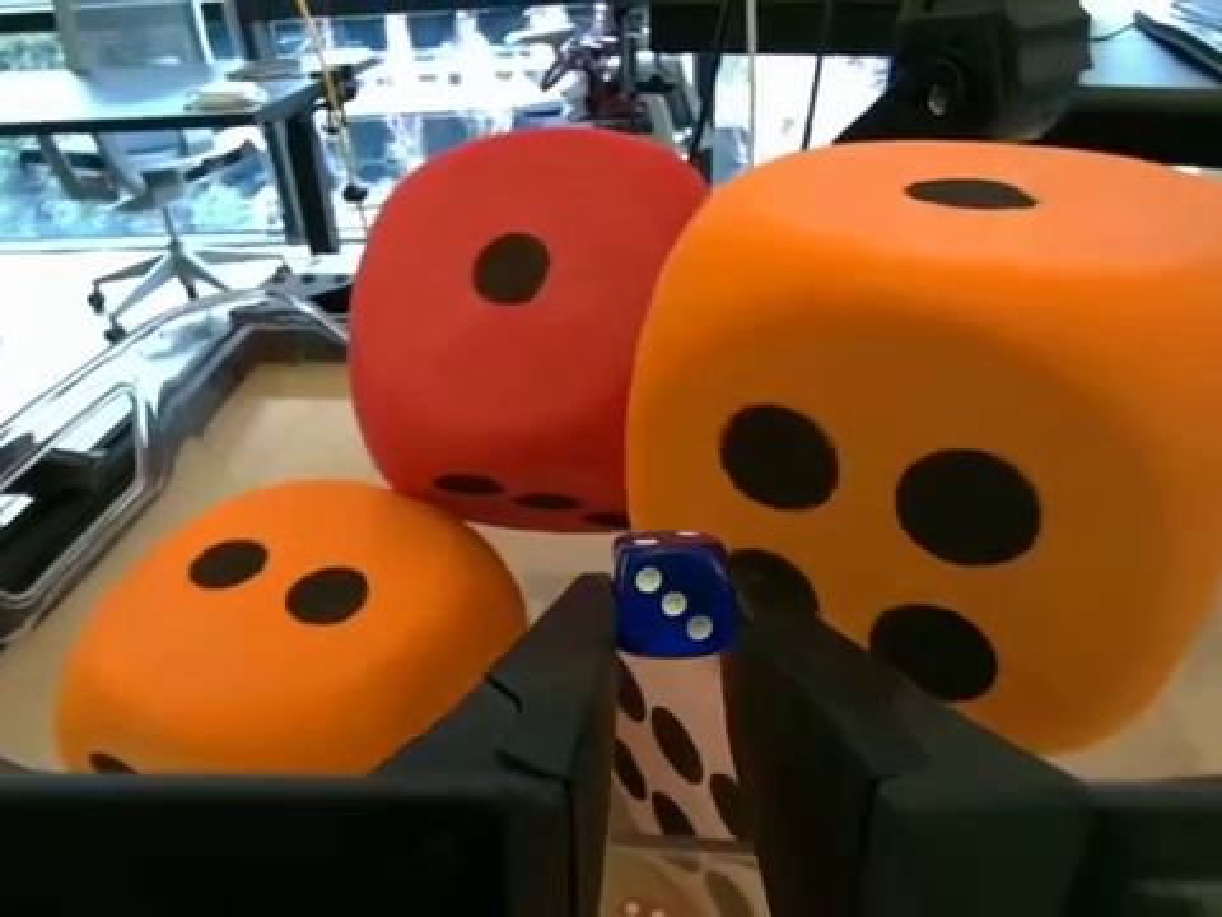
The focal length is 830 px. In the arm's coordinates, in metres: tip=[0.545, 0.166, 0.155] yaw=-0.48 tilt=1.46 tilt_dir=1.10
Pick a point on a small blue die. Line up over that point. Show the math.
Small blue die: at (670, 599)
Going straight down, the gripper lands at: (654, 612)
Gap right in the image ≈ 0.001 m
Gap up in the image ≈ -0.005 m
Image right, in the arm's axes = (cos(yaw), sin(yaw)) = (cos(-0.48), sin(-0.48)) = (0.887, -0.462)
Image up, in the arm's axes = (-sin(yaw), cos(yaw)) = (0.462, 0.887)
Move = gap right × image right + gap up × image up = 0.001 × (0.887, -0.462) + (-0.005) × (0.462, 0.887) = (-0.001, -0.005) m
Goal = tip + move = (0.545, 0.166) + (-0.001, -0.005) = (0.544, 0.161) m
Distance to move = √((-0.001)² + (-0.005)²) = 0.005 m
Lined up before the move (within 0.02 m)? 0.005 < 0.02, so yes
